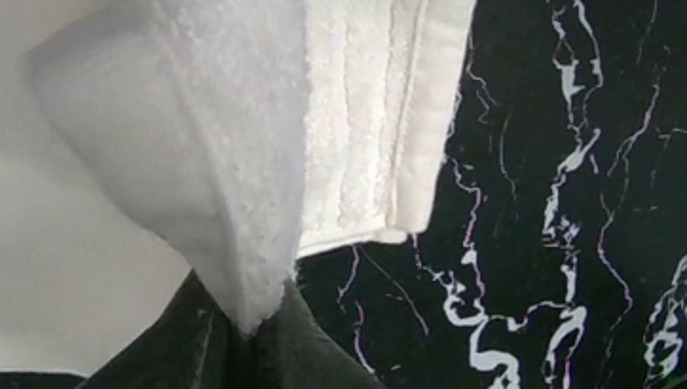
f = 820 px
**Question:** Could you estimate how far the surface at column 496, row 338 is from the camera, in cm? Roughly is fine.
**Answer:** It's roughly 38cm from the lens.

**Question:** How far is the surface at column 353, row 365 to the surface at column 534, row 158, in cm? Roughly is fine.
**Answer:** Estimated: 25cm.

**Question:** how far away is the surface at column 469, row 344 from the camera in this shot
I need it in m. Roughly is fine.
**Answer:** That's 0.37m.

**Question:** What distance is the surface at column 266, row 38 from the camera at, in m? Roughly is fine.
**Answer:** Somewhere near 0.12m.

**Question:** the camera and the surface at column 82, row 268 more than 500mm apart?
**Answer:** no

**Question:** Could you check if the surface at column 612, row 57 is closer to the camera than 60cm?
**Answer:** yes

